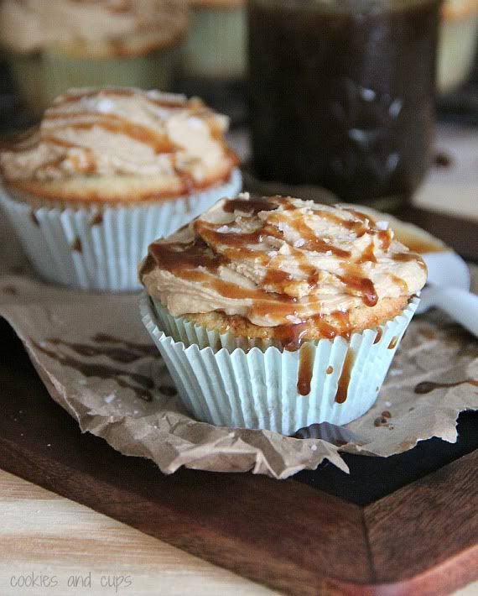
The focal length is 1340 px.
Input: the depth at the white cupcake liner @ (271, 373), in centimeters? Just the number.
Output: 34
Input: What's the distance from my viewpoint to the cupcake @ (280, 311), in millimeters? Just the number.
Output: 327
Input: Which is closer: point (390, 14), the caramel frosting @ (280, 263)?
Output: caramel frosting @ (280, 263)
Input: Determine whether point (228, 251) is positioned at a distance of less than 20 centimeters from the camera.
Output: no
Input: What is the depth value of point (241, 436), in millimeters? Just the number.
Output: 322
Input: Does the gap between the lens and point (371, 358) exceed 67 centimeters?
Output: no
